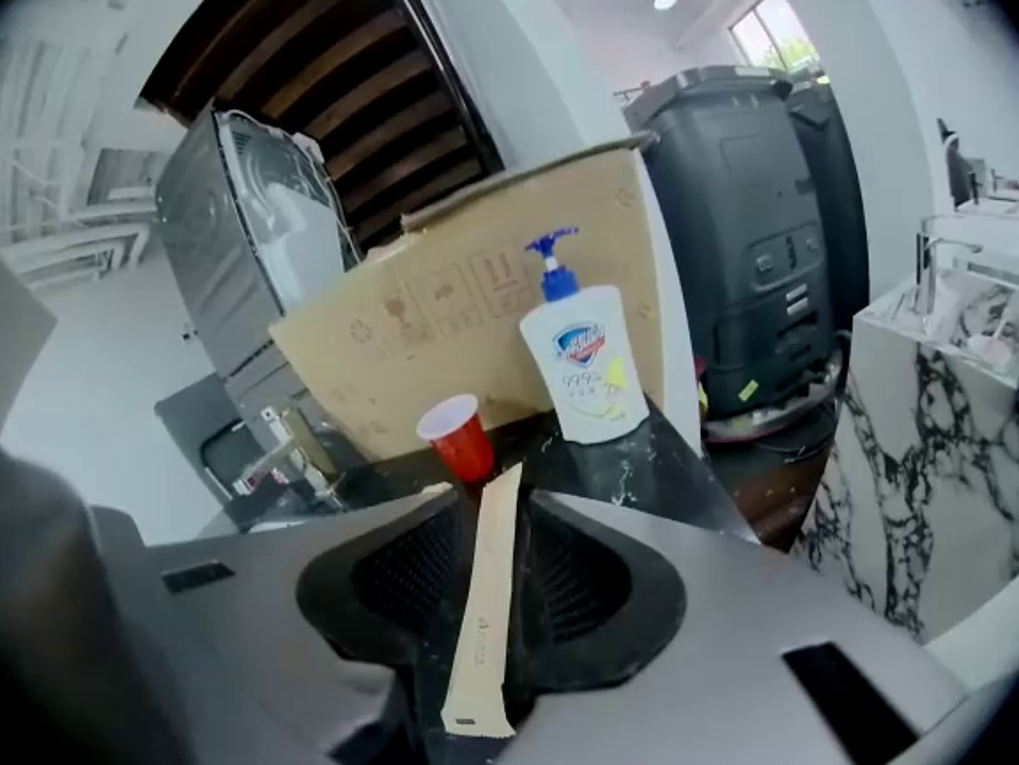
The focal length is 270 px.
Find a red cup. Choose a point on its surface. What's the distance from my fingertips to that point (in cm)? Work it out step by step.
Where the fingertips would meet: pixel (488, 483), depth ≈ 10.7 cm
Red cup: pixel (457, 438), depth ≈ 25.3 cm
Forward = object depth − fingertip depth = 25.3 − 10.7 = 14.6 cm
Right of the fingertips ≈ -3.9 cm
Down from the fingertips ≈ 2.6 cm
Straight-line distance = √(forward² + right² + down²) = √(14.6² + (-3.9)² + 2.6²) = 15.3 cm
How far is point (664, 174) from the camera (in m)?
0.519
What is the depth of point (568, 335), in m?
0.216
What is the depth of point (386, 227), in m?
1.889
